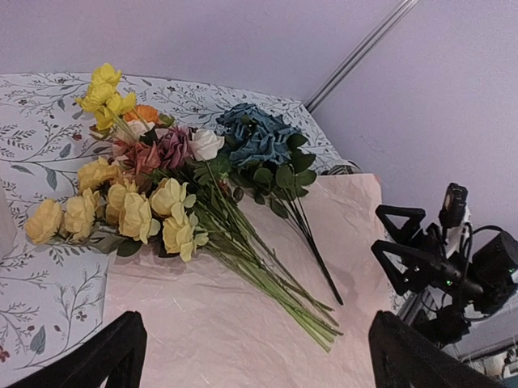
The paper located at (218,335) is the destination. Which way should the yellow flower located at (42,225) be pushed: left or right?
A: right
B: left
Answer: A
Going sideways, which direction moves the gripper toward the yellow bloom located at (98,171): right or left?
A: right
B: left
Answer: B
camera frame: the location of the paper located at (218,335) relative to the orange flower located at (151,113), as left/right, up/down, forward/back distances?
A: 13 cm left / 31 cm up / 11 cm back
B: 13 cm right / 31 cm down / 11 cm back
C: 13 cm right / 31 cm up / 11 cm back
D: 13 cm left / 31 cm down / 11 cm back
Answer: B
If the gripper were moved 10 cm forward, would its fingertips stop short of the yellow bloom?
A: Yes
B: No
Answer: A
